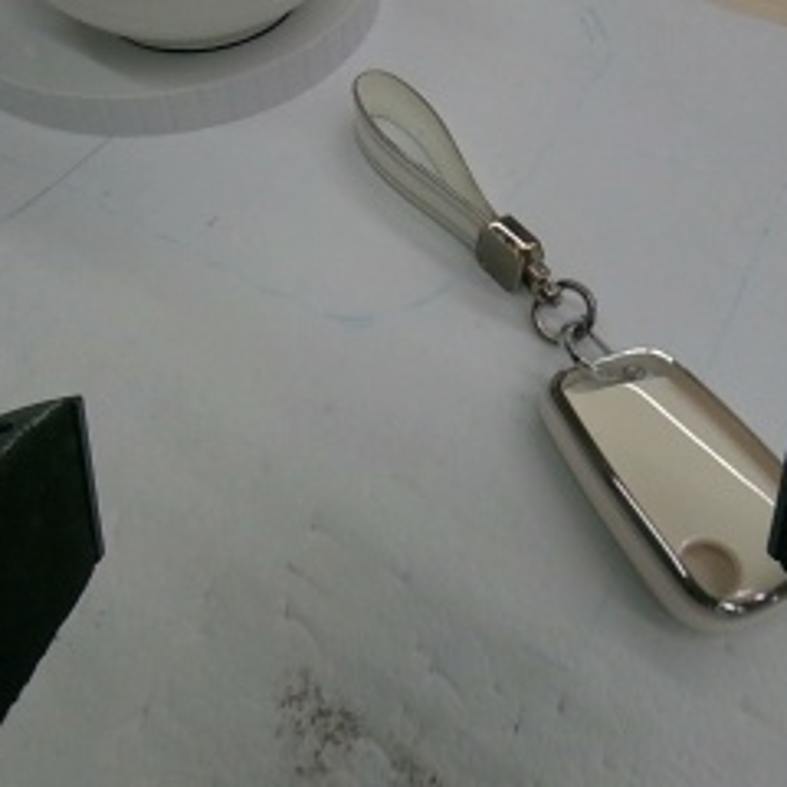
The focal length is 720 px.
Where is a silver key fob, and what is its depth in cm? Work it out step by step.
Position in the image: (677, 473)
Edges: (605, 359), (768, 609)
Size in pixels = sqrt((768 - 605)^2 + (609 - 359)^2) = 298 px
Physical size ≈ 6.5 cm
Distance from the camera = focal length * physical size / size in pixels = 720 * 6.5 / 298 = 15.7 cm
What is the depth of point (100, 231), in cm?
21.9
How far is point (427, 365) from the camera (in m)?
0.191
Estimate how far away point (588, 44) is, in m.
0.262
